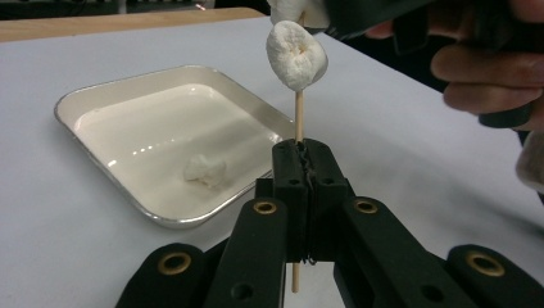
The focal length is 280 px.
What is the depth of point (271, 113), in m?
0.26
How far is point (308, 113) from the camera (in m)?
0.31
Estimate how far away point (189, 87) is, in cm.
28.3
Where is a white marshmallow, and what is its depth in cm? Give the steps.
Location: (297, 55)
Edge pixels: (276, 72), (312, 36)
Span in pixels = sqrt((312 - 276)**2 + (72 - 36)**2) = 51 px
Physical span ~ 2.1 cm
Depth = focal length * physical span / span in pixels = 280 * 2.1 / 51 = 11.5 cm
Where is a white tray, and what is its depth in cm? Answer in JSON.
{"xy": [148, 119], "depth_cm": 23.4}
